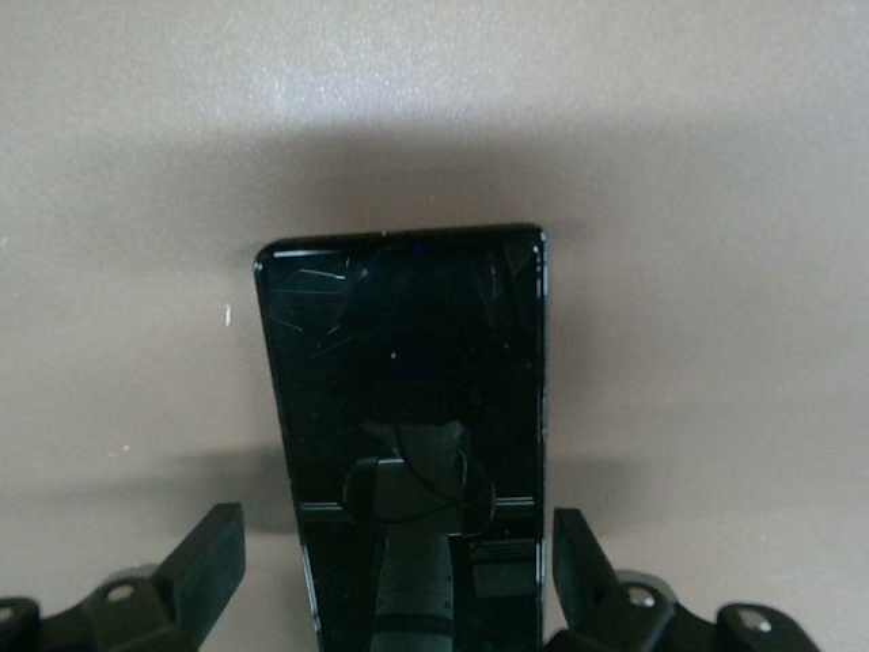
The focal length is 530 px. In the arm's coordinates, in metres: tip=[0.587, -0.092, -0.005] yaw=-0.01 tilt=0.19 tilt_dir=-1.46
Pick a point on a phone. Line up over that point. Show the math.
Phone: at (405, 338)
Spot straight below the gripper: (403, 519)
Gap right in the picture ~ 0.003 m
Gap up in the picture ~ 0.065 m
Picture right, in the arm's axes = (cos(yaw), sin(yaw)) = (cos(-0.01), sin(-0.01)) = (1.000, -0.010)
Picture up, in the arm's axes = (-sin(yaw), cos(yaw)) = (0.010, 1.000)
Move = gap right * picture right + gap up * picture up = 0.003 * (1.000, -0.010) + 0.065 * (0.010, 1.000) = (0.004, 0.065) m
Goal = tip + move = (0.587, -0.092) + (0.004, 0.065) = (0.591, -0.027) m
Distance to move = sqrt(0.004**2 + 0.065**2) = 0.065 m
Lined up to begin with (within 0.02 m)? 0.065 >= 0.02, so no
